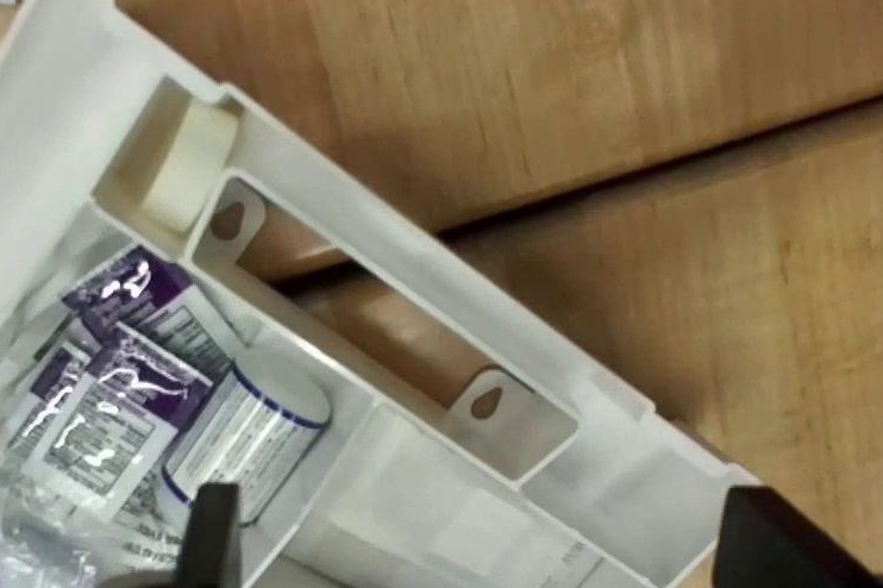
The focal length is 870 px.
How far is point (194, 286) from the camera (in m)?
0.245
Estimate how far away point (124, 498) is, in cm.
26.8
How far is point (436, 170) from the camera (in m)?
0.247
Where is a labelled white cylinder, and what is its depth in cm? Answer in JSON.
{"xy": [264, 417], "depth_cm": 23.6}
